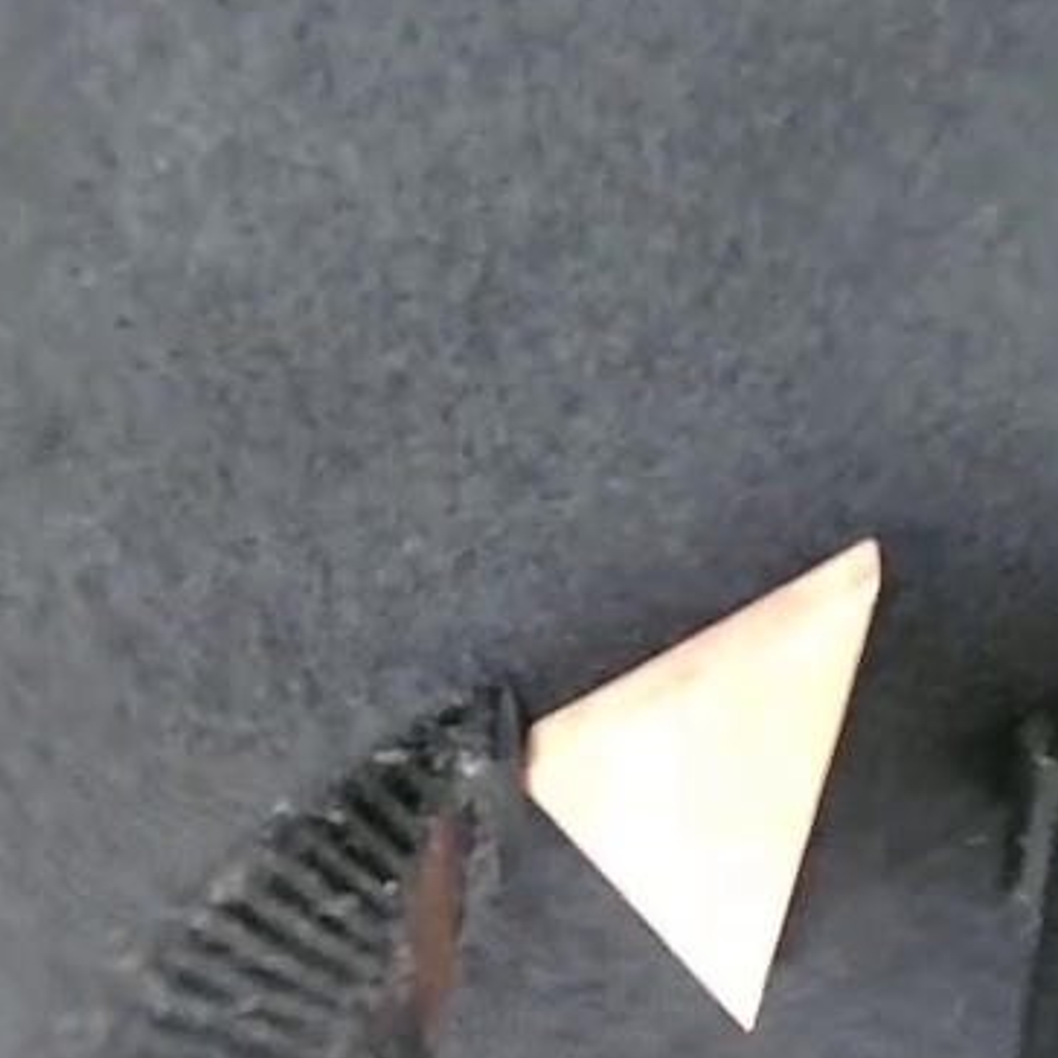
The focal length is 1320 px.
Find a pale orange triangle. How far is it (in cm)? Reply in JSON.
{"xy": [716, 760], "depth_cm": 11.7}
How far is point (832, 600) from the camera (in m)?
0.11
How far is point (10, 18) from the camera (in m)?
0.09
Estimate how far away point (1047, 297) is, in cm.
10.0
